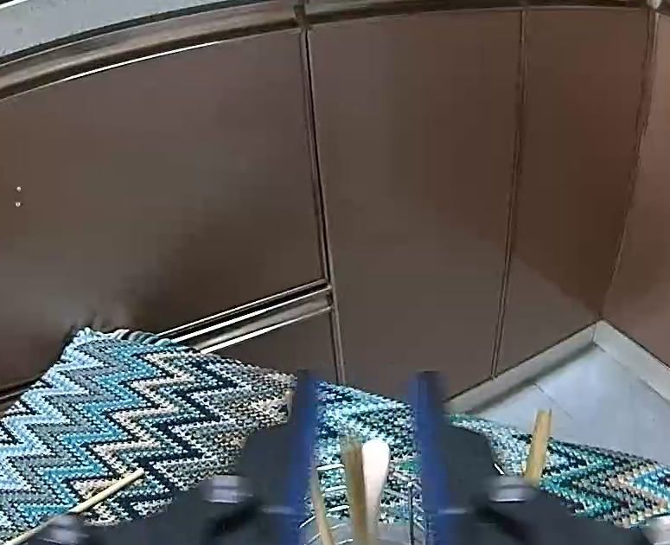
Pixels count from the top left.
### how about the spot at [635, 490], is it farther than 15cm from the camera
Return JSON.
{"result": true}

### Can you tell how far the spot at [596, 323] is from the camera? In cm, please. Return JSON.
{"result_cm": 101}

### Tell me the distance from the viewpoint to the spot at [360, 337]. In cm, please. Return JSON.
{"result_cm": 71}

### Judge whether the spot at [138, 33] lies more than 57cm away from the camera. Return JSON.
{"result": false}

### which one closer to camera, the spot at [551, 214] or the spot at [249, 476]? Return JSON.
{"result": "spot at [249, 476]"}

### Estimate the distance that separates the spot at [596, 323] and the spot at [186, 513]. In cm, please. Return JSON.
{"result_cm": 109}

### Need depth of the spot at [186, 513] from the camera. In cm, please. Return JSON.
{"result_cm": 7}

